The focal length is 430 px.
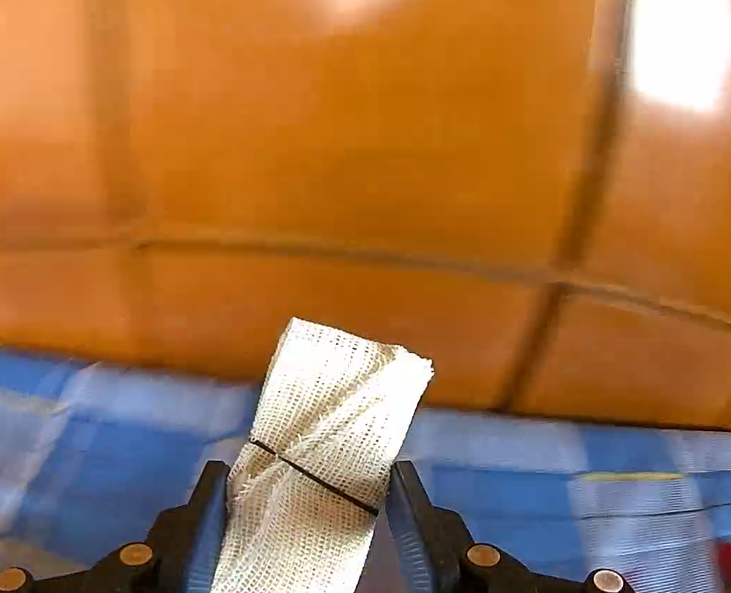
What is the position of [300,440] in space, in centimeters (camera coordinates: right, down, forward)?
(-1.7, 3.9, 11.1)

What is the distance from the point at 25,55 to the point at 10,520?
39.7cm

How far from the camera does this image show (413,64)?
265mm

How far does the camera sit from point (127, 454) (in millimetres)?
318

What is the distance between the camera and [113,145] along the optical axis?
28.9 cm

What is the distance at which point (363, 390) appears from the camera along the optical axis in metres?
0.11

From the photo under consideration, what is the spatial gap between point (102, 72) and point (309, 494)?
0.33 meters

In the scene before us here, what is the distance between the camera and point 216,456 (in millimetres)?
333

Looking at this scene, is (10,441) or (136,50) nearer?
(136,50)

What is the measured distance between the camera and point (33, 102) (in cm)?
25.8

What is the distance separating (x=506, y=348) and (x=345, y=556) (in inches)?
12.81

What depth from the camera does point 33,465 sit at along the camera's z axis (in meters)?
0.28

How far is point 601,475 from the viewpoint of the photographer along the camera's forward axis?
369 millimetres

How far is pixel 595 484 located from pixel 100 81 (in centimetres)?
56.3

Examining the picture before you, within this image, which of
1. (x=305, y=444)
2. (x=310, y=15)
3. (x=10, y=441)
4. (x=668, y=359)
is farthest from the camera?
(x=668, y=359)

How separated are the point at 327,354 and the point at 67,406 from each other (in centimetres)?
36.6

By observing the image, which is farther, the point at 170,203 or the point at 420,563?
the point at 170,203

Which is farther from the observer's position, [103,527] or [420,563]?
[103,527]

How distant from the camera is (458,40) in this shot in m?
0.25

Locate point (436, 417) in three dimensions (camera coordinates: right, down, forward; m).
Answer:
(0.072, 0.116, 0.409)

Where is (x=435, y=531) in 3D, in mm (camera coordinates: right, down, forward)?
(16, 49, 81)

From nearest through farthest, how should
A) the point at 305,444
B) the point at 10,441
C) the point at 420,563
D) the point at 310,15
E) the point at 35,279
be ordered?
the point at 420,563 → the point at 305,444 → the point at 310,15 → the point at 10,441 → the point at 35,279

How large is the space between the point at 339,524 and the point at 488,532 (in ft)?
0.87
